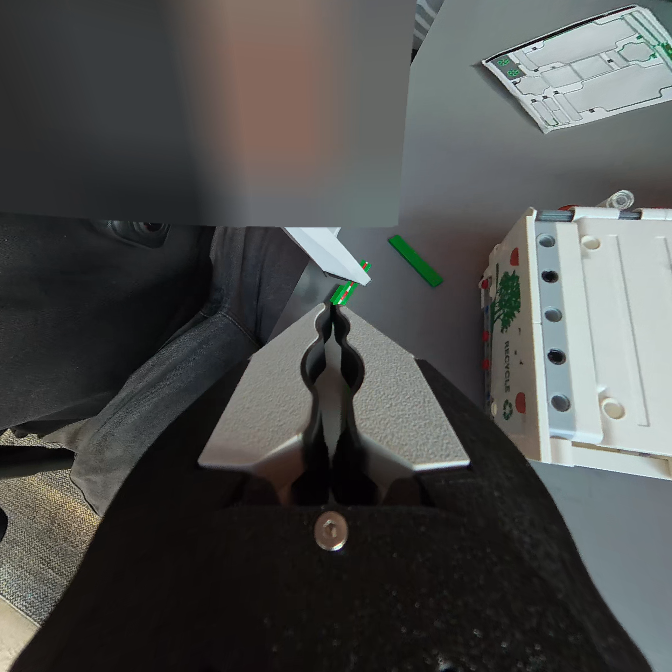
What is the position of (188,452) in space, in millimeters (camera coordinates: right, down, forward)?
(-35, 28, 67)

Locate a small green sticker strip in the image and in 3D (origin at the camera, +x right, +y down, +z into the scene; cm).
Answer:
(343,292), at (0.5, -2.8, 18.5)

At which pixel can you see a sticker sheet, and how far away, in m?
(581, 65), 0.253 m

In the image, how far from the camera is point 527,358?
11.1 centimetres

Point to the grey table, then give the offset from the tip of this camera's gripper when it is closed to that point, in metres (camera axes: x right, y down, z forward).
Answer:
(473, 174), offset (0.109, -0.112, 0.070)

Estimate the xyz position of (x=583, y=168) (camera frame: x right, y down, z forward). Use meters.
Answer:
(0.187, -0.126, 0.213)

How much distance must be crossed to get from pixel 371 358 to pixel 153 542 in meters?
0.07

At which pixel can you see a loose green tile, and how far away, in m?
[414, 260], 0.190 m

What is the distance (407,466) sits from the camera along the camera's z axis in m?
0.06

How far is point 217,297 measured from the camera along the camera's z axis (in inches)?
14.69

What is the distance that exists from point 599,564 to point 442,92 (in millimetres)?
363

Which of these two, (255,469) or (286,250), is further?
(286,250)

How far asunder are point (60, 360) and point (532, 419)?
31.3 cm

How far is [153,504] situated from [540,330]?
0.13m

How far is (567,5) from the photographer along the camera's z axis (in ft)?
1.03

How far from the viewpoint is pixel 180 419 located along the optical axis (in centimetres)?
7.5

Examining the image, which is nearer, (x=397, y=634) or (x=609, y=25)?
(x=397, y=634)

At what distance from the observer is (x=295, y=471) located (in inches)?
2.81

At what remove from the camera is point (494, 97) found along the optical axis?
25.9 cm

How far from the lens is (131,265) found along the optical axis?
24.7cm

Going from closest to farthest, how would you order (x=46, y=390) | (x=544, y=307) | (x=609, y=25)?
(x=544, y=307) → (x=46, y=390) → (x=609, y=25)
